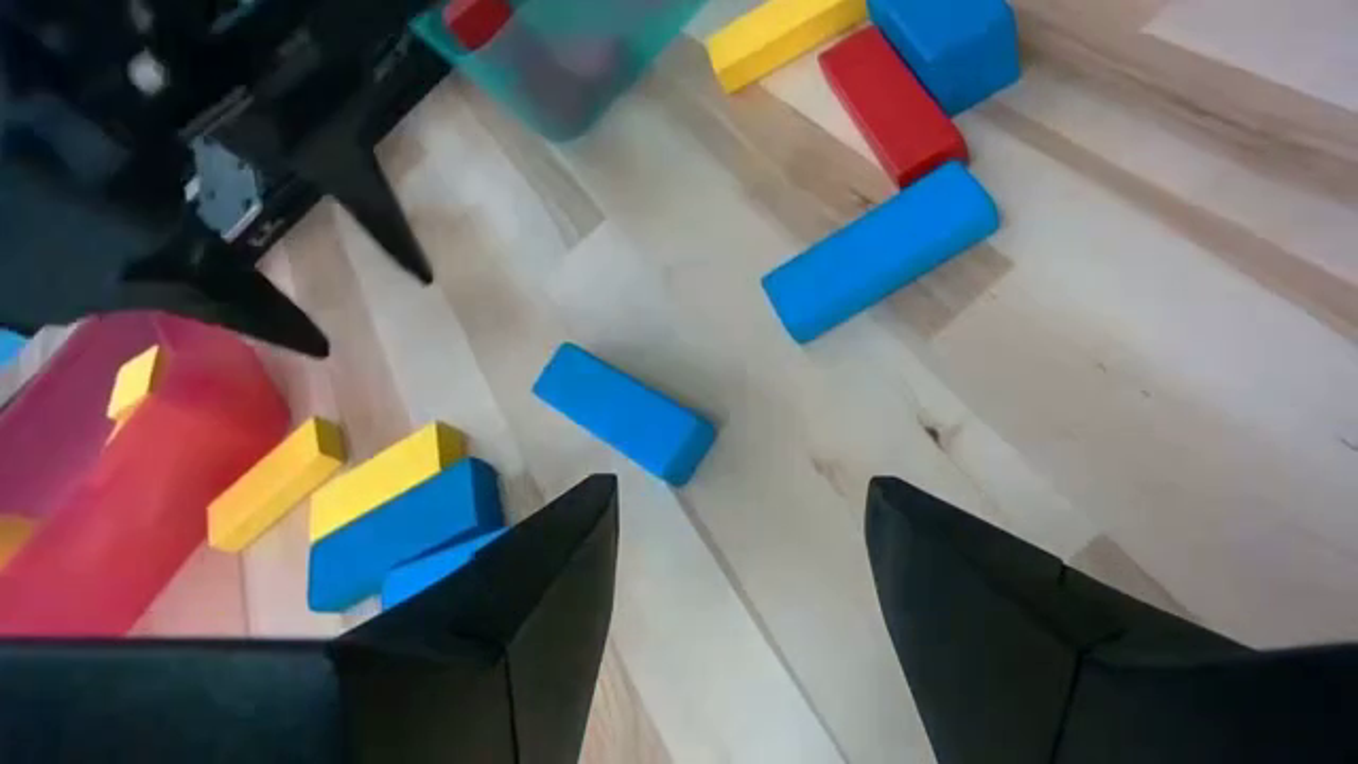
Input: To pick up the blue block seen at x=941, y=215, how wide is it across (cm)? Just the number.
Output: 2.5
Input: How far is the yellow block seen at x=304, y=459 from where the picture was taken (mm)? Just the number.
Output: 319
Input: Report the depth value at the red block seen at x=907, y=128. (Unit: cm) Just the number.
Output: 23.5
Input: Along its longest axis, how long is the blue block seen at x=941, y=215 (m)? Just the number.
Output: 0.073
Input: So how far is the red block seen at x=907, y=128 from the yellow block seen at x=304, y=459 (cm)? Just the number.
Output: 29.4
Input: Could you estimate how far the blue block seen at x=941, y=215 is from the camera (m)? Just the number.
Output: 0.216
